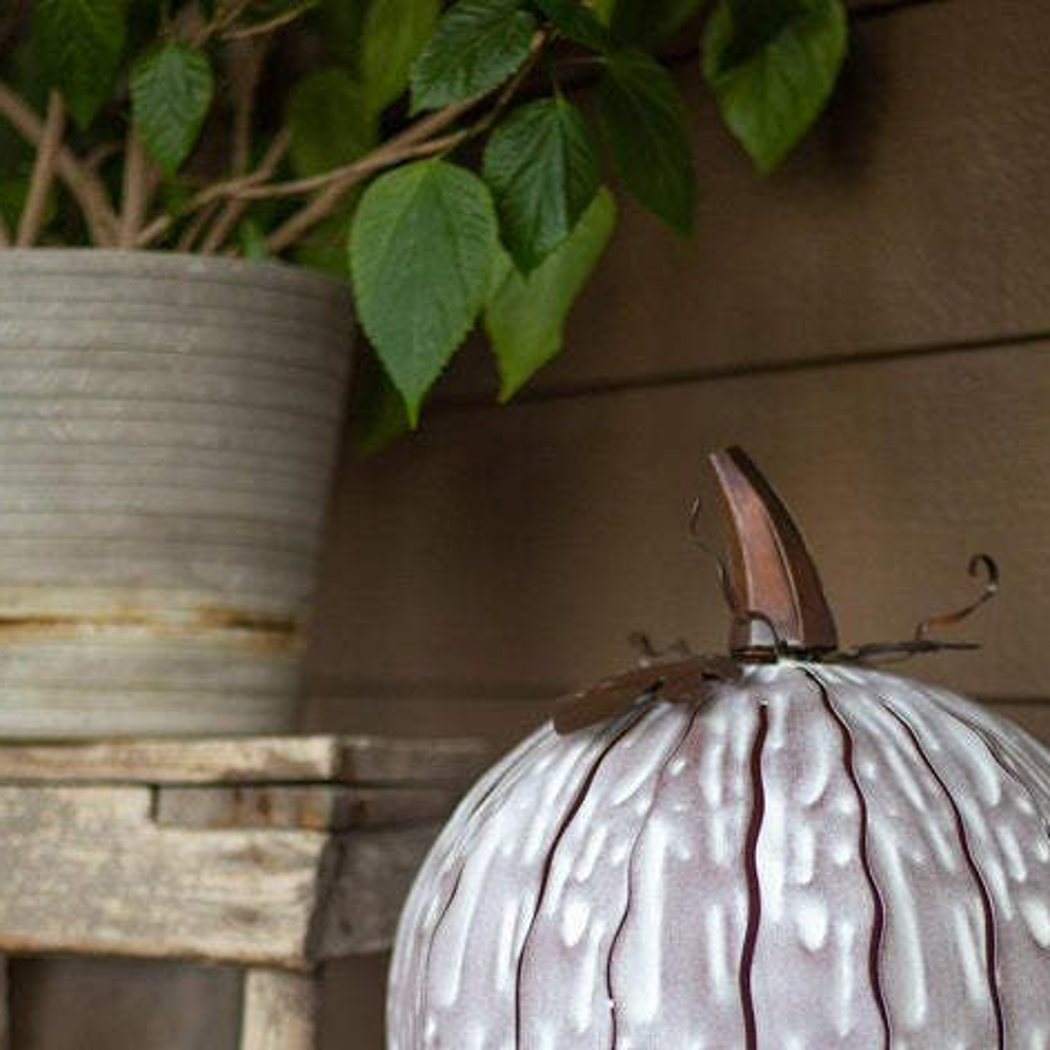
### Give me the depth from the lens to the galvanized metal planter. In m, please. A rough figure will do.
1.4 meters.

